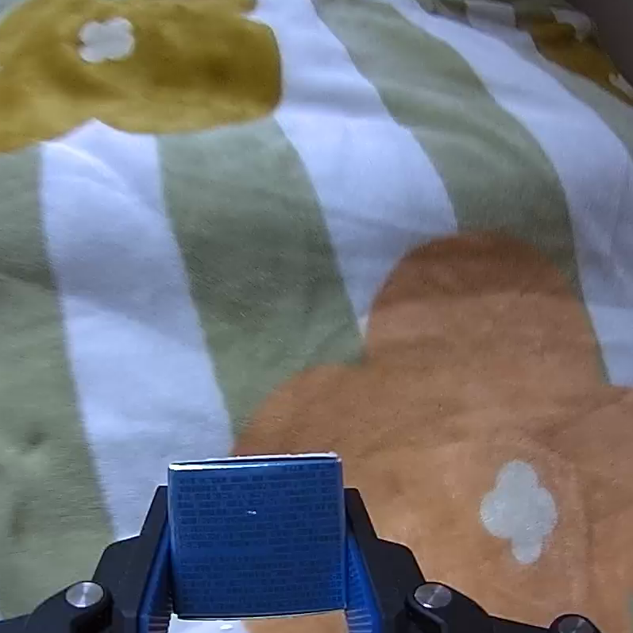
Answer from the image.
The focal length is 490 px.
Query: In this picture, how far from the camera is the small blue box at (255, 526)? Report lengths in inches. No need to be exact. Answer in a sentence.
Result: I'd say 4 inches.
